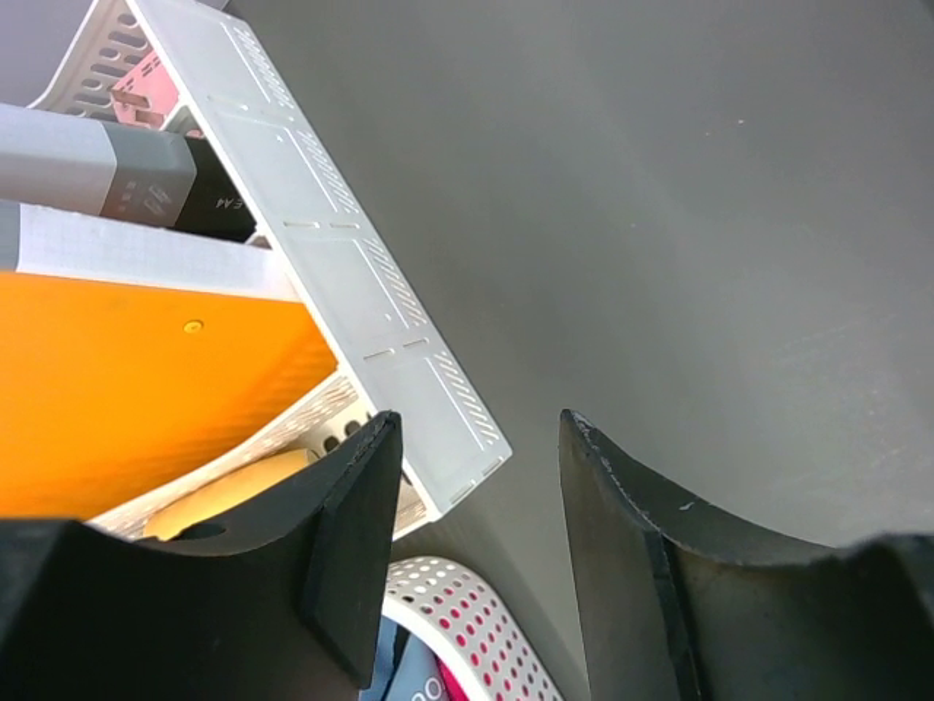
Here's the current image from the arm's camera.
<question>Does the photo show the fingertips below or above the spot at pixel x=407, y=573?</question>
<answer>above</answer>
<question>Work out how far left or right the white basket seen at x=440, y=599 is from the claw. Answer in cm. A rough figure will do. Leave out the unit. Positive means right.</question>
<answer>-2</answer>
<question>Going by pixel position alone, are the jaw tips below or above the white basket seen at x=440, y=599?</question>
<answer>above</answer>
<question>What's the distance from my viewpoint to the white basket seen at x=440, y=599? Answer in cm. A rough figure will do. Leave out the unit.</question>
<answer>31</answer>
